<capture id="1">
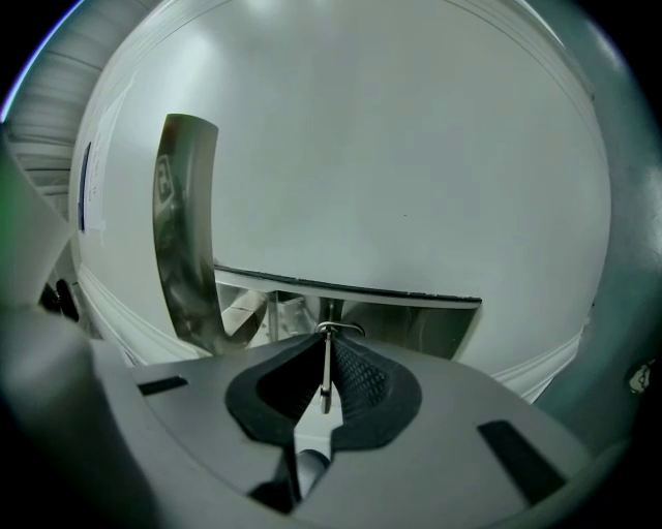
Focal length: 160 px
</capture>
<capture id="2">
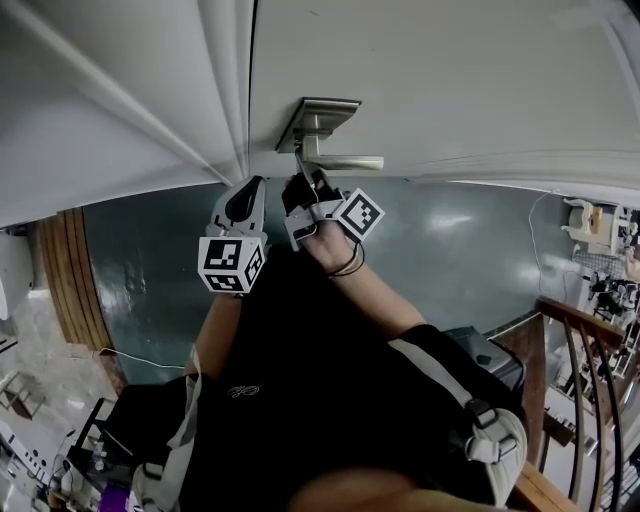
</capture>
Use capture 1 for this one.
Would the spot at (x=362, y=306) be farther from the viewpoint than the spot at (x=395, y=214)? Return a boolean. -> True
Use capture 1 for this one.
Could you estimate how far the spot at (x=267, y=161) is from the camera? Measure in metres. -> 0.101m.
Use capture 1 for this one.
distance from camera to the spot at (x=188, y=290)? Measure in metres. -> 0.067m.
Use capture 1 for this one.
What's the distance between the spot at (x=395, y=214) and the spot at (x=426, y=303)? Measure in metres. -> 0.077m.
